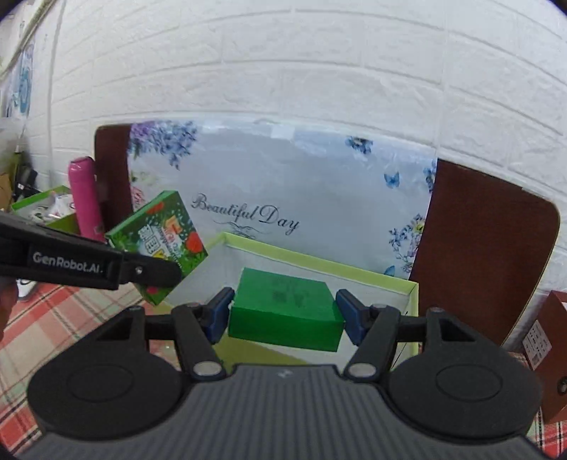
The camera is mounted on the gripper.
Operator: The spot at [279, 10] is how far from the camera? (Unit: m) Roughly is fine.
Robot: I'd say 0.26 m.
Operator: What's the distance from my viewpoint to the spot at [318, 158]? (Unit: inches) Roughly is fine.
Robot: Maybe 12 in.
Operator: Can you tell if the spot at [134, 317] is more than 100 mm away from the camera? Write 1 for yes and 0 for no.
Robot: 0
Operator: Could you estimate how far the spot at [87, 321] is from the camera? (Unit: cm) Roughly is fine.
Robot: Estimated at 29 cm.
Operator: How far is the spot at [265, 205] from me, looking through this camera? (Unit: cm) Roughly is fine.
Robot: The depth is 35 cm.
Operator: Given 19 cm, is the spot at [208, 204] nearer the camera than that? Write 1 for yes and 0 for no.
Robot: 0
